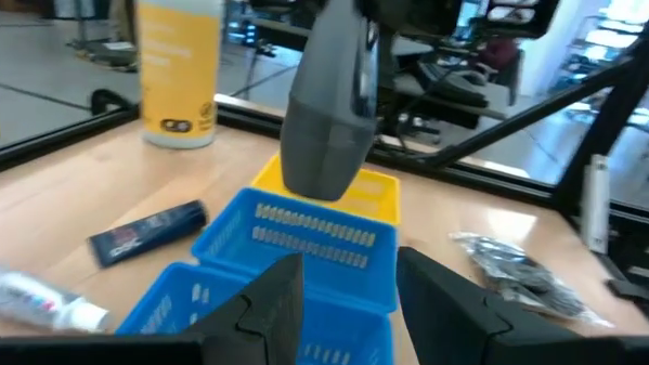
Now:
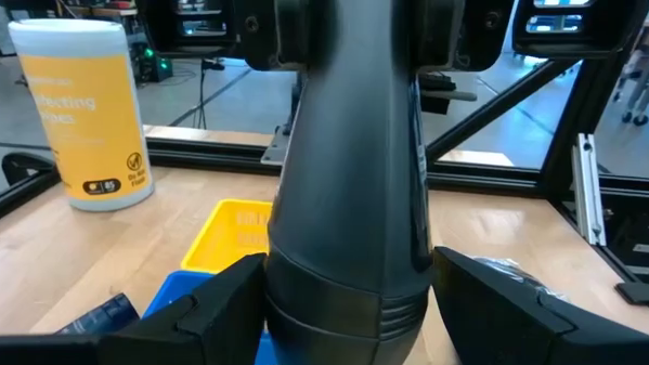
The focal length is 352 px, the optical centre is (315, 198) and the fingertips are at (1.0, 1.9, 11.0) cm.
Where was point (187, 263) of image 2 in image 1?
[254, 185]
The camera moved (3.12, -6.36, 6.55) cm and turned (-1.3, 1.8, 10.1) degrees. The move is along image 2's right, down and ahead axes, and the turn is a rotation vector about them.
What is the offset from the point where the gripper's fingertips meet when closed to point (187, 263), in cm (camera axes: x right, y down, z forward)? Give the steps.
In image 1: (254, 185)
Lens distortion: small
Without the rotation = (254, 185) rotated by (1.3, -1.8, -10.1) degrees = (240, 189)
Shift in y = 189 - 263 = -74 px
Pixels from centre = 189 - 198 = -9 px
Depth = (focal length * move down - pixels from centre * move ahead) / shift = (352 * (-6.36) - (-9) * 6.55) / (-74) = (-2238.72 - (-58.95)) / (-74) = -2179.77 / (-74) = 29.5 cm
Right of the camera = (x - centre x) * depth / focal length = (187 - 315) * 29.5 / 352 = -10.7 cm
Down from the camera = (y - centre y) * depth / focal length = (263 - 198) * 29.5 / 352 = 5.4 cm
Offset = (right, down, depth) - fingertips = (-10.7, 5.4, 29.5) - (1.0, 1.9, 11.0) = (-11.7, 3.5, 18.5) cm
Would the fingertips close on that exact spot? no
